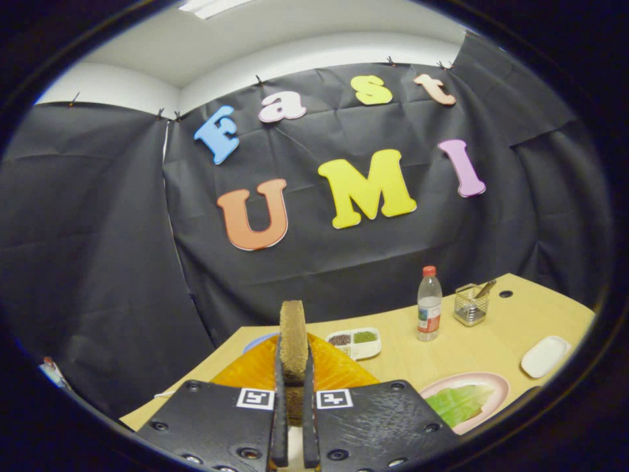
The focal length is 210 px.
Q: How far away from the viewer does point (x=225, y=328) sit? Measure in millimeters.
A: 843 millimeters from the camera.
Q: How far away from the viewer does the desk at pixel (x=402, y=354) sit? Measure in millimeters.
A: 418 millimeters from the camera.
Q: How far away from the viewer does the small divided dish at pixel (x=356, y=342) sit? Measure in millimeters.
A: 522 millimeters from the camera.
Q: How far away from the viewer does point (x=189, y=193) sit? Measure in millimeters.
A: 836 millimeters from the camera.
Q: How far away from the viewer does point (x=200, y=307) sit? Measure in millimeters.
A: 827 millimeters from the camera.
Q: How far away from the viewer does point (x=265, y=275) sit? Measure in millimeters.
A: 852 millimeters from the camera.
